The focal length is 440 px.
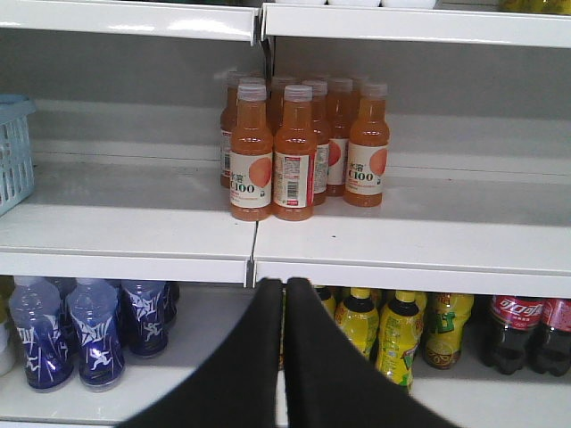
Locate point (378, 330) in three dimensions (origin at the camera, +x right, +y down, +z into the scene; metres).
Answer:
(0.154, 0.208, 0.715)

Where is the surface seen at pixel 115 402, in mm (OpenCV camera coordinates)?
(-267, 322, 714)

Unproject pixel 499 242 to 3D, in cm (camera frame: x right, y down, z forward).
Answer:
(30.8, 5.9, 63.3)

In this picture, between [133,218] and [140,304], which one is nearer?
[133,218]

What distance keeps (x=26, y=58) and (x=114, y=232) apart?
0.425 metres

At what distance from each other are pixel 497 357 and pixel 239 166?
1.879ft

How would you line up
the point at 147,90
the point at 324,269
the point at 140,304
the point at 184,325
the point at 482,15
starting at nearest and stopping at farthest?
the point at 482,15 → the point at 324,269 → the point at 140,304 → the point at 147,90 → the point at 184,325

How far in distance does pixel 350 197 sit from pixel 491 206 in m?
0.242

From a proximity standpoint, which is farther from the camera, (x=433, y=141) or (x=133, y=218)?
(x=433, y=141)

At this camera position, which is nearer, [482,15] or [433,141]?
[482,15]

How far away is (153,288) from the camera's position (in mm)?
772

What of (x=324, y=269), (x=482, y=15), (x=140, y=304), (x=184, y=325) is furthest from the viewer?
(x=184, y=325)

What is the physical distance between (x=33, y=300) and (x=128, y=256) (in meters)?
0.224

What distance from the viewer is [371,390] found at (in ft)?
0.223

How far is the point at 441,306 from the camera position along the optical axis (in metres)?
0.760

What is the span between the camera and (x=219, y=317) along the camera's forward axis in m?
0.915

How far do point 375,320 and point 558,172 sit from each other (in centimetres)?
49.4

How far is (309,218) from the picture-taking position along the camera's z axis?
0.682 metres

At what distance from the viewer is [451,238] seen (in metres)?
0.642

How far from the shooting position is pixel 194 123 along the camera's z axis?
2.790 feet

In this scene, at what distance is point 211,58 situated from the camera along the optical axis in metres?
0.804

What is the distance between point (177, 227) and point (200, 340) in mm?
316

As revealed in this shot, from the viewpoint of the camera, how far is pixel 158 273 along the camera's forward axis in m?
0.572
